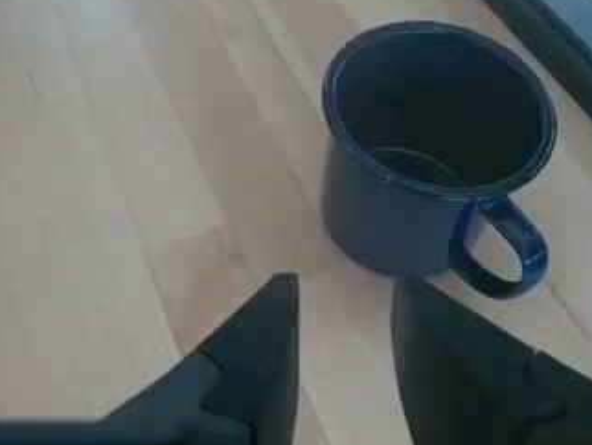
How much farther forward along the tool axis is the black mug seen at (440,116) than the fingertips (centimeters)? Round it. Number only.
22
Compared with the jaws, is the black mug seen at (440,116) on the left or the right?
right
